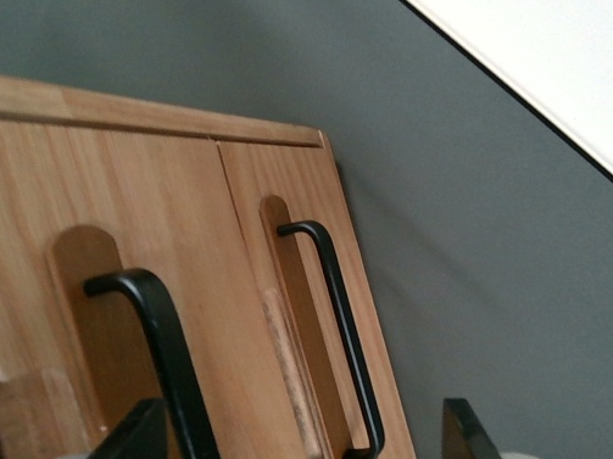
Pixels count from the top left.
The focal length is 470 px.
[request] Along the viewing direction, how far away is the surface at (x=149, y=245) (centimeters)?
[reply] 21.9 cm from the camera.
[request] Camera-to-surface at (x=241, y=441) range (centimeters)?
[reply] The depth is 23.7 cm.
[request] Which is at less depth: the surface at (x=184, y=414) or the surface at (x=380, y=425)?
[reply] That's the surface at (x=184, y=414).
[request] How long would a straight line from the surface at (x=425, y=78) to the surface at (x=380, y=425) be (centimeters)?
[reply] Looks like 27.0 cm.
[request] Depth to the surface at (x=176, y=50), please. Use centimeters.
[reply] I'd say 49.9 cm.
